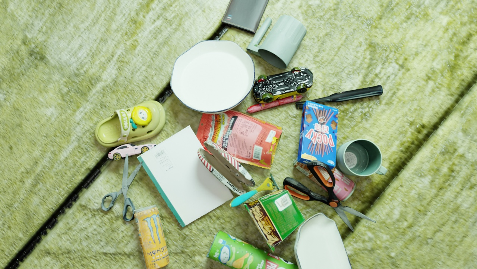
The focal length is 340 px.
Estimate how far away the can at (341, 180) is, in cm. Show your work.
Opposite edges: (295, 160), (347, 199)
Real span across the view ~ 15.6 cm
Apparent span = sqrt((347 - 295)**2 + (199 - 160)**2) = 65 px
Depth = focal length * real span / apparent span = 340 * 15.6 / 65 = 81.6 cm
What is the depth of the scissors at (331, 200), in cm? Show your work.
Opposite edges: (284, 179), (375, 222)
Real span across the view ~ 23.7 cm
Apparent span = sqrt((375 - 284)**2 + (222 - 179)**2) = 101 px
Depth = focal length * real span / apparent span = 340 * 23.7 / 101 = 79.8 cm
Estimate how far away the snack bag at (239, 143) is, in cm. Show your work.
Opposite edges: (200, 122), (276, 150)
Real span across the view ~ 20.0 cm
Apparent span = sqrt((276 - 200)**2 + (150 - 122)**2) = 81 px
Depth = focal length * real span / apparent span = 340 * 20.0 / 81 = 84.0 cm
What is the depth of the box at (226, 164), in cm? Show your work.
Opposite edges: (203, 143), (254, 185)
Real span across the view ~ 15.7 cm
Apparent span = sqrt((254 - 203)**2 + (185 - 143)**2) = 66 px
Depth = focal length * real span / apparent span = 340 * 15.7 / 66 = 80.9 cm
